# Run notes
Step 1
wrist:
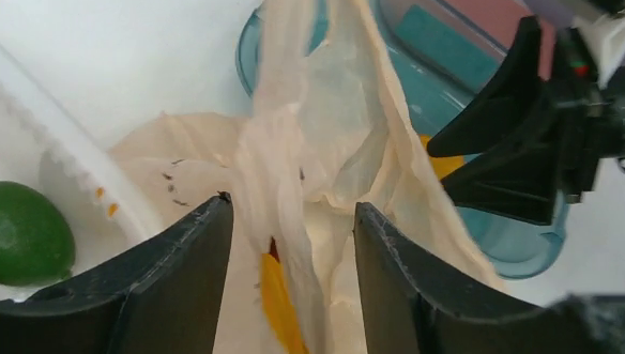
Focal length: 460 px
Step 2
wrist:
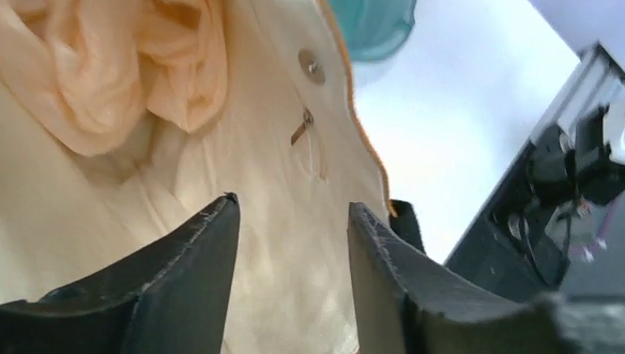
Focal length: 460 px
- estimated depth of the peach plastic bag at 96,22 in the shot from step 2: 9.6 in
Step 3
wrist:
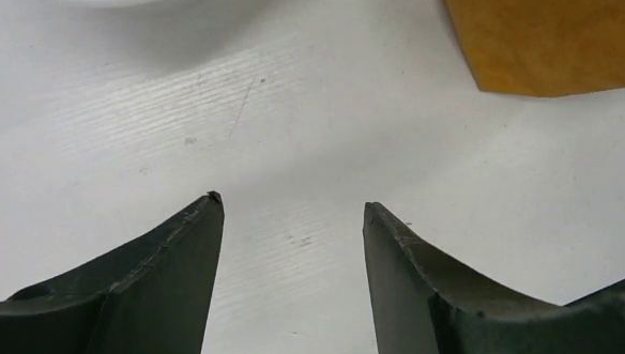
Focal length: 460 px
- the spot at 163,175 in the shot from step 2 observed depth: 13.5 in
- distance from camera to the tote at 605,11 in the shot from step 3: 10.9 in
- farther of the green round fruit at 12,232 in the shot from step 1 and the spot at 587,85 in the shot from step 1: the green round fruit at 12,232 in the shot from step 1
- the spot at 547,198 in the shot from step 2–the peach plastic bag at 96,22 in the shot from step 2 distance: 21.0 in
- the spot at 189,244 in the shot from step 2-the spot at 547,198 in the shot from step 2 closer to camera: the spot at 189,244 in the shot from step 2
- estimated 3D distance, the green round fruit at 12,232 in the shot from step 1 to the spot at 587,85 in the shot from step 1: 14.3 in
